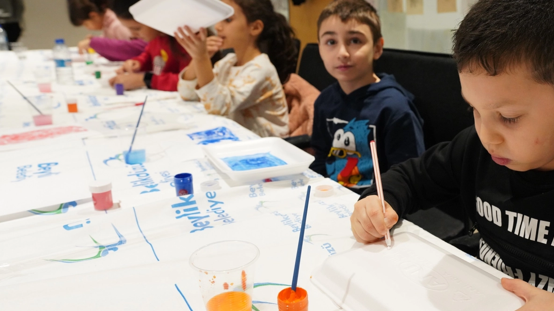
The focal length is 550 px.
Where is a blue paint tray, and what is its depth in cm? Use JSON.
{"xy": [258, 159], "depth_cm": 92.8}
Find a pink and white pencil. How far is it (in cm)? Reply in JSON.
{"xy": [379, 186], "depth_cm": 63.5}
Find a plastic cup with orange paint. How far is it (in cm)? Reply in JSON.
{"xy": [226, 281], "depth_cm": 51.8}
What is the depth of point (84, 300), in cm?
53.0
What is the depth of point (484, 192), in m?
0.692
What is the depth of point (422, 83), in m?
1.205
